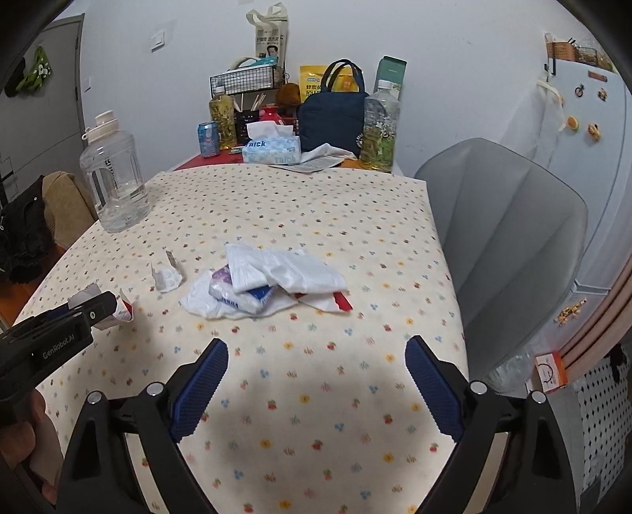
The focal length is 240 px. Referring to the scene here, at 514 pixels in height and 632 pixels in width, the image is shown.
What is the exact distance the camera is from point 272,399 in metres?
0.17

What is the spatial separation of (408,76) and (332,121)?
47.4 centimetres

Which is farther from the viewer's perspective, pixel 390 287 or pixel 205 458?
pixel 390 287

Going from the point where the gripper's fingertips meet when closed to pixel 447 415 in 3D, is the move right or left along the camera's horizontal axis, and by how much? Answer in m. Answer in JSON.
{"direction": "right", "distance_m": 0.044}

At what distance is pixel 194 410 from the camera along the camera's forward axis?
0.07 metres

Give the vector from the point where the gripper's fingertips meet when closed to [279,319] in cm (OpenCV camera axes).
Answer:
(-3.5, 0.9, 9.7)

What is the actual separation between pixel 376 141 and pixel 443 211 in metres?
0.24

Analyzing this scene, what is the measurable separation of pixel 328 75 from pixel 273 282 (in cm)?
62.9

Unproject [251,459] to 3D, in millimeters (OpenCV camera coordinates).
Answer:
(-46, 134, 130)

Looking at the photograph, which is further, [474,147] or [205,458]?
[474,147]

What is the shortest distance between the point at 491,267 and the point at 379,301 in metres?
0.40

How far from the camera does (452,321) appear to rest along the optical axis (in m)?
0.23

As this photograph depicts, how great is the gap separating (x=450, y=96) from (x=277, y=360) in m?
1.06

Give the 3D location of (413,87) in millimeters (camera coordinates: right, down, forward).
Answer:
(377, -703, 679)

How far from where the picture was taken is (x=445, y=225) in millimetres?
554

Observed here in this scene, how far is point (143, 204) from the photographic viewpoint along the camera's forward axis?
0.37m

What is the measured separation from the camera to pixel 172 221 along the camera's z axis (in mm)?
359

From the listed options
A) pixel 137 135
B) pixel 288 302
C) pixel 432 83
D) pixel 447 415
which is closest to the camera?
pixel 447 415

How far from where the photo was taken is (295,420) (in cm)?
15.7

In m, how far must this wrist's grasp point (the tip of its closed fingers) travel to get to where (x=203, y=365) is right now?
0.06

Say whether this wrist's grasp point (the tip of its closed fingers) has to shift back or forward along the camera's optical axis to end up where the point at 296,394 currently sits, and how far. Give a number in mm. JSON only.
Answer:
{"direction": "forward", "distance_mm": 44}

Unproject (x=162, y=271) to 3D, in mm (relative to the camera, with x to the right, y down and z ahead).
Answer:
(-197, 1, 267)

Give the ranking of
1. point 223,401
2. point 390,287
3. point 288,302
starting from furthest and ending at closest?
1. point 390,287
2. point 288,302
3. point 223,401

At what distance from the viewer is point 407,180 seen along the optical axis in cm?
49.3

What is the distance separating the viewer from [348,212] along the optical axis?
0.38m

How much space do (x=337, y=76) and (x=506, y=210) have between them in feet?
2.01

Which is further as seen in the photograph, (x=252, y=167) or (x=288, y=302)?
(x=252, y=167)
